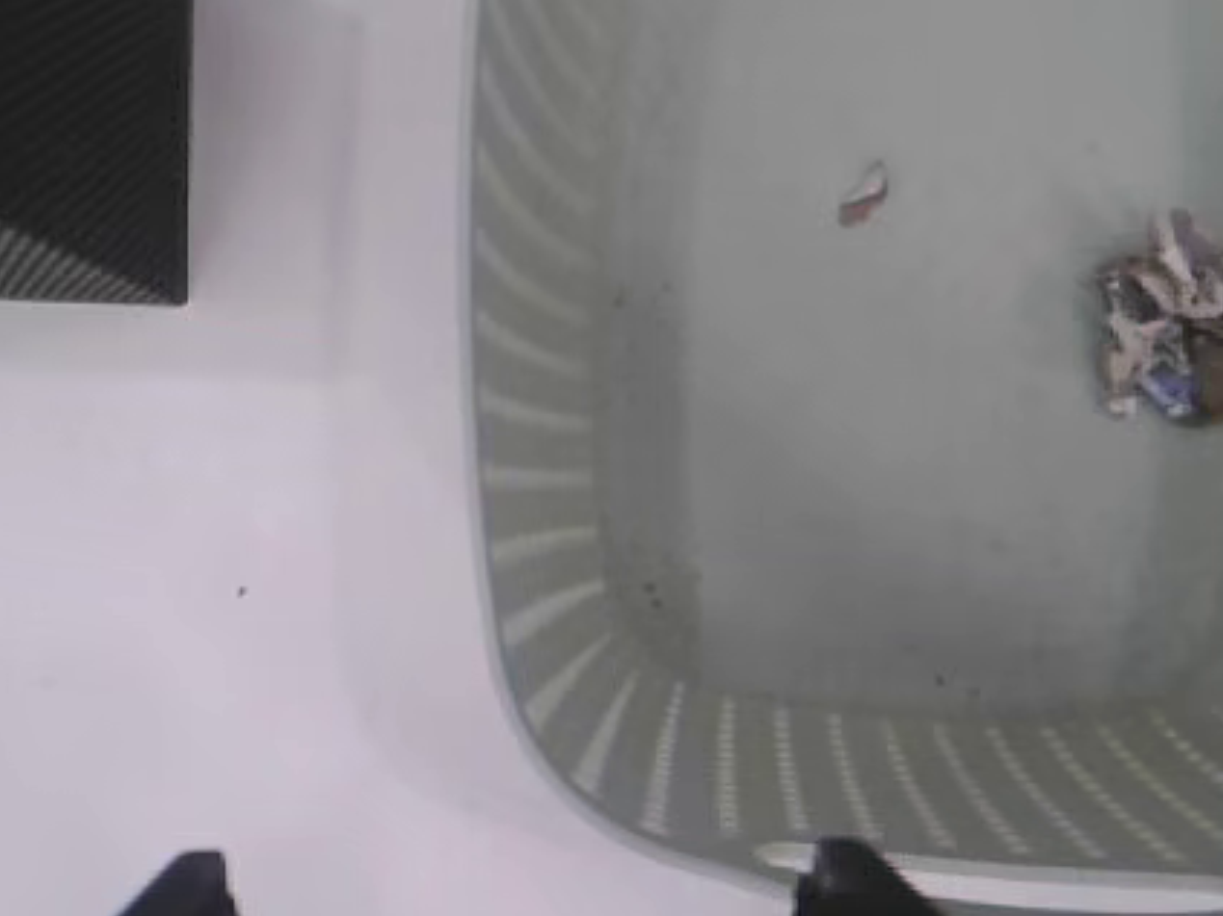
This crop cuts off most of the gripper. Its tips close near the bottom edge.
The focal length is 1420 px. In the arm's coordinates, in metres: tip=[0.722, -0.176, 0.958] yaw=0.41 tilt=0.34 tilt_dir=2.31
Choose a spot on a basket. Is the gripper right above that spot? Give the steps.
Basket: at (547, 674)
Going straight down, the gripper lands at: (565, 695)
Offset right in the image ≈ -0.002 m
Offset up in the image ≈ 0.002 m
Image right, in the arm's axes = (cos(yaw), sin(yaw)) = (cos(0.41), sin(0.41)) = (0.917, 0.399)
Image up, in the arm's axes = (-sin(yaw), cos(yaw)) = (-0.399, 0.917)
Move = offset right × image right + offset up × image up = -0.002 × (0.917, 0.399) + 0.002 × (-0.399, 0.917) = (-0.003, 0.001) m
Target = tip + move = (0.722, -0.176) + (-0.003, 0.001) = (0.719, -0.175) m
Length of the move = √((-0.003)² + 0.001²) = 0.003 m
Lined up (within 0.02 m)? 0.003 < 0.02, so yes
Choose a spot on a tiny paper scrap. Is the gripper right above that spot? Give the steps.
Tiny paper scrap: at (865, 195)
Going straight down, the gripper lands at: (565, 695)
Offset right in the image ≈ 0.054 m
Offset up in the image ≈ 0.084 m
Image right, in the arm's axes = (cos(yaw), sin(yaw)) = (cos(0.41), sin(0.41)) = (0.917, 0.399)
Image up, in the arm's axes = (-sin(yaw), cos(yaw)) = (-0.399, 0.917)
Move = offset right × image right + offset up × image up = 0.054 × (0.917, 0.399) + 0.084 × (-0.399, 0.917) = (0.016, 0.099) m
Target = tip + move = (0.722, -0.176) + (0.016, 0.099) = (0.738, -0.077) m
Length of the move = √(0.016² + 0.099²) = 0.100 m
Lined up (within 0.02 m)? 0.100 ≥ 0.02, so no
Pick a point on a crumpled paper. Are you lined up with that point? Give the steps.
Crumpled paper: at (1178, 325)
Going straight down, the gripper lands at: (565, 695)
Offset right in the image ≈ 0.105 m
Offset up in the image ≈ 0.057 m
Image right, in the arm's axes = (cos(yaw), sin(yaw)) = (cos(0.41), sin(0.41)) = (0.917, 0.399)
Image up, in the arm's axes = (-sin(yaw), cos(yaw)) = (-0.399, 0.917)
Move = offset right × image right + offset up × image up = 0.105 × (0.917, 0.399) + 0.057 × (-0.399, 0.917) = (0.074, 0.094) m
Target = tip + move = (0.722, -0.176) + (0.074, 0.094) = (0.796, -0.082) m
Length of the move = √(0.074² + 0.094²) = 0.120 m
Lined up (within 0.02 m)? 0.120 ≥ 0.02, so no
